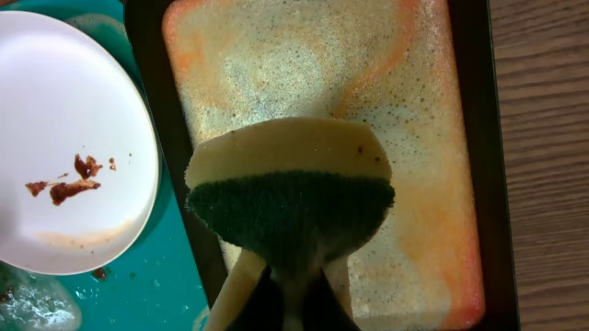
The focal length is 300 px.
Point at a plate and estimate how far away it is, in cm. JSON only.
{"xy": [75, 113], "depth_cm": 22.1}
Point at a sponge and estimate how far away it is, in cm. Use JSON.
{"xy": [291, 194], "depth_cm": 7.7}
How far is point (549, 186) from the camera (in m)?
0.20
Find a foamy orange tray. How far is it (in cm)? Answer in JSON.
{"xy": [377, 62], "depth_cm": 18.7}
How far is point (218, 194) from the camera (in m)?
0.08
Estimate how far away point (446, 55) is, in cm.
18.2
